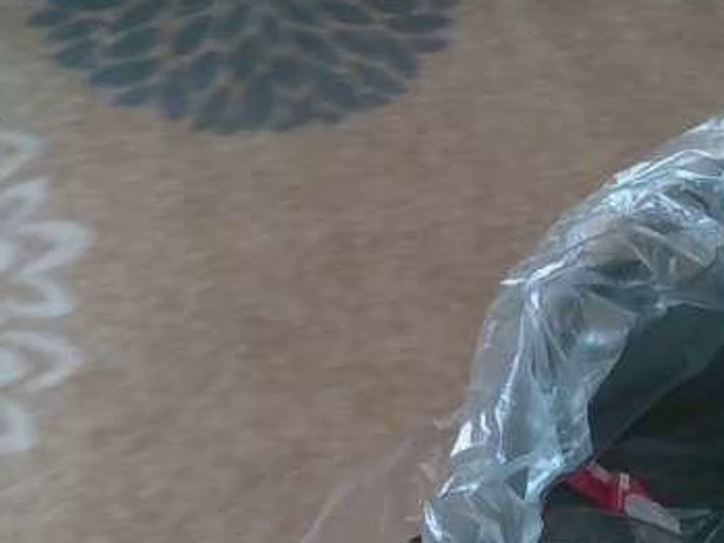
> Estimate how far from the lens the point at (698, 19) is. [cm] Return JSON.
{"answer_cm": 76.8}
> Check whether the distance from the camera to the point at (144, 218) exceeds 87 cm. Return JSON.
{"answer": false}
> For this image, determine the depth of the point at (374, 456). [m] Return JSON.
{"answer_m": 0.515}
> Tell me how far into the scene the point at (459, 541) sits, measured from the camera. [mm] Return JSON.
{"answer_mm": 141}
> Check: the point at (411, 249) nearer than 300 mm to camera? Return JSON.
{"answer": false}
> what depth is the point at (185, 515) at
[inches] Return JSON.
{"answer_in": 19.2}
